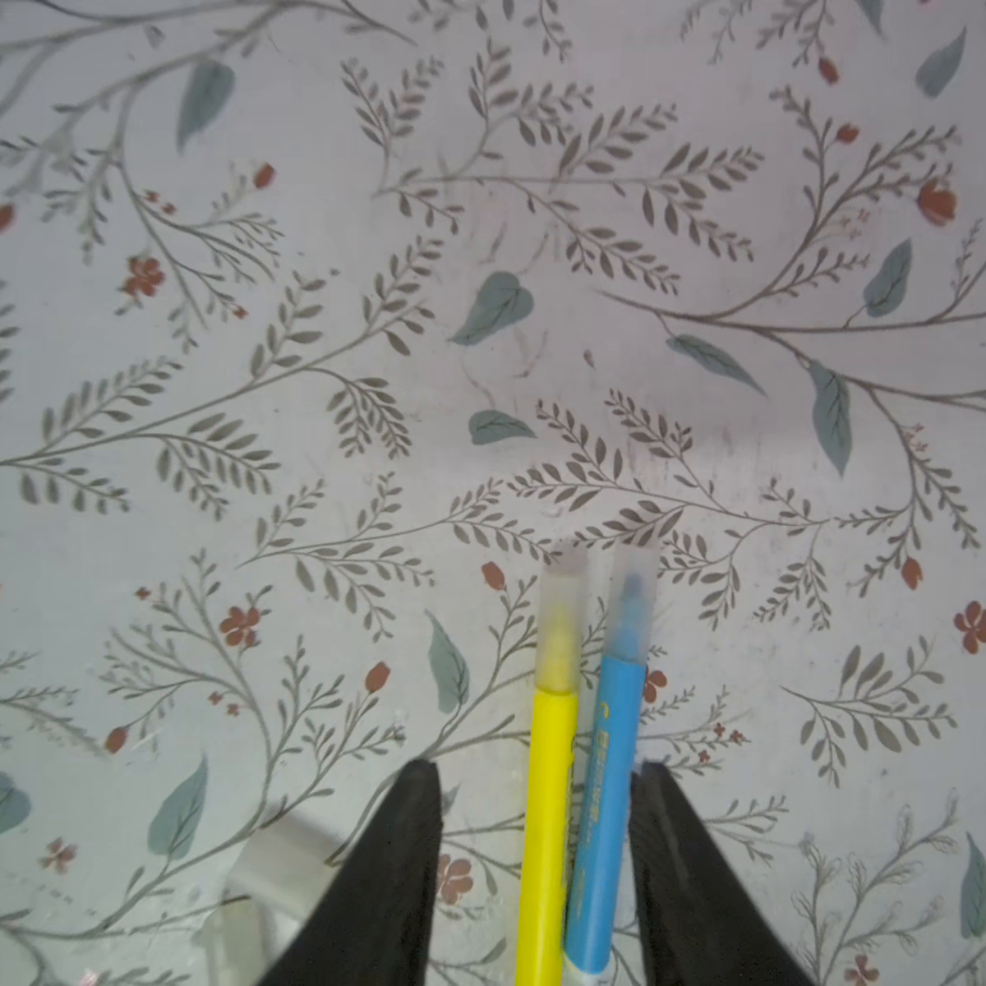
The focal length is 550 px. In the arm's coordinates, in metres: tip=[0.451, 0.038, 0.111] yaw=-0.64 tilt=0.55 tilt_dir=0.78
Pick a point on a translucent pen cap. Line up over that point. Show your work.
Translucent pen cap: pixel (560, 618)
Where the gripper would land: (513, 660)
Gap right in the picture ≈ 0.015 m
Gap up in the picture ≈ 0.015 m
Picture right, in the arm's axes = (cos(yaw), sin(yaw)) = (cos(-0.64), sin(-0.64)) = (0.802, -0.597)
Picture up, in the arm's axes = (-sin(yaw), cos(yaw)) = (0.597, 0.802)
Move = gap right × picture right + gap up × picture up = 0.015 × (0.802, -0.597) + 0.015 × (0.597, 0.802) = (0.021, 0.003) m
New position = tip + move = (0.451, 0.038) + (0.021, 0.003) = (0.472, 0.041) m
Length of the move = √(0.021² + 0.003²) = 0.021 m
Lined up before the move (within 0.02 m)? 0.021 ≥ 0.02, so no
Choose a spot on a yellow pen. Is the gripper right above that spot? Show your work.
Yellow pen: pixel (555, 710)
Where the gripper would land: (513, 660)
Gap right in the picture ≈ 0.013 m
Gap up in the picture ≈ -0.012 m
Picture right, in the arm's axes = (cos(yaw), sin(yaw)) = (cos(-0.64), sin(-0.64)) = (0.802, -0.597)
Picture up, in the arm's axes = (-sin(yaw), cos(yaw)) = (0.597, 0.802)
Move = gap right × picture right + gap up × picture up = 0.013 × (0.802, -0.597) + (-0.012) × (0.597, 0.802) = (0.003, -0.017) m
New position = tip + move = (0.451, 0.038) + (0.003, -0.017) = (0.454, 0.021) m
Length of the move = √(0.003² + (-0.017)²) = 0.017 m
Lined up (within 0.02 m)? 0.017 < 0.02, so yes
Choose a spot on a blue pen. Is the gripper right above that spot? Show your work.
Blue pen: pixel (604, 813)
Where the gripper would land: (513, 660)
Gap right in the picture ≈ 0.030 m
Gap up in the picture ≈ -0.045 m
Picture right, in the arm's axes = (cos(yaw), sin(yaw)) = (cos(-0.64), sin(-0.64)) = (0.802, -0.597)
Picture up, in the arm's axes = (-sin(yaw), cos(yaw)) = (0.597, 0.802)
Move = gap right × picture right + gap up × picture up = 0.030 × (0.802, -0.597) + (-0.045) × (0.597, 0.802) = (-0.003, -0.054) m
New position = tip + move = (0.451, 0.038) + (-0.003, -0.054) = (0.448, -0.016) m
Length of the move = √((-0.003)² + (-0.054)²) = 0.054 m
Lined up (within 0.02 m)? 0.054 ≥ 0.02, so no
